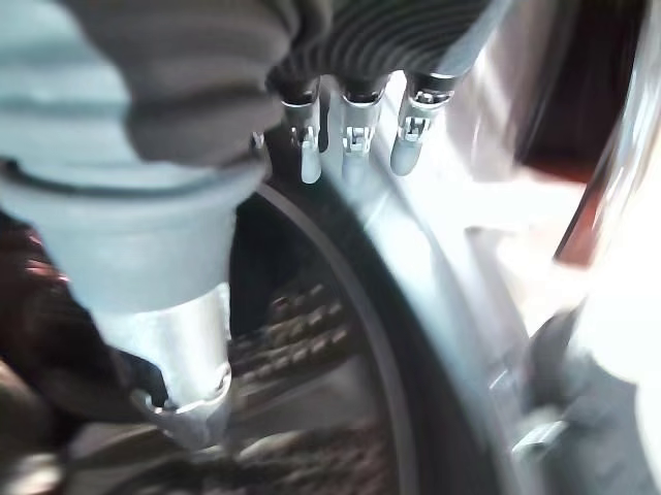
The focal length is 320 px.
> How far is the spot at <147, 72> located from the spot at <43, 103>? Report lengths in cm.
1.5
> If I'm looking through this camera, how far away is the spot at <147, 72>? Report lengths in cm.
4.1
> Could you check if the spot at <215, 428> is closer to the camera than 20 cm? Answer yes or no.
yes
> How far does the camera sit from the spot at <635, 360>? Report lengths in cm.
15.3
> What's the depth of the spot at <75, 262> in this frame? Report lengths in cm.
6.3
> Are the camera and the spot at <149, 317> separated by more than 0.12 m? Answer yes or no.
no
